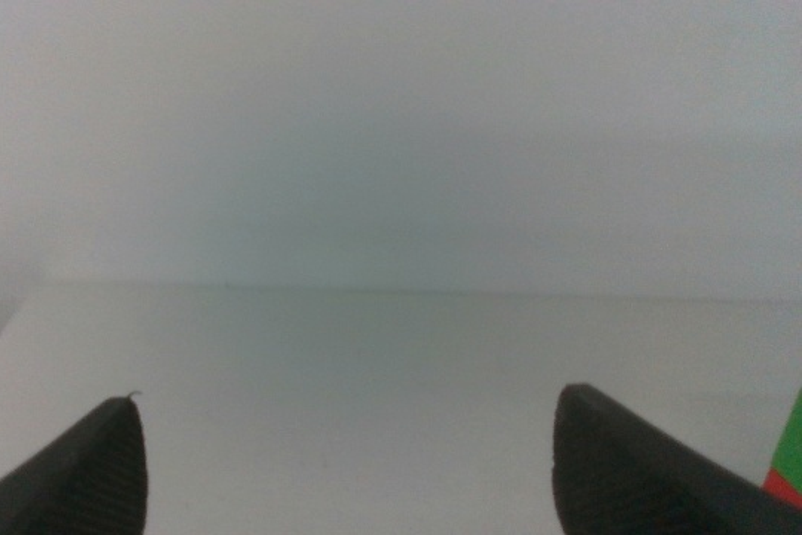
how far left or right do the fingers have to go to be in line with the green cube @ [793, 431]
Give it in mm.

right: 228

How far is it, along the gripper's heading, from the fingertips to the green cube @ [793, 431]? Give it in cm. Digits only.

18.3

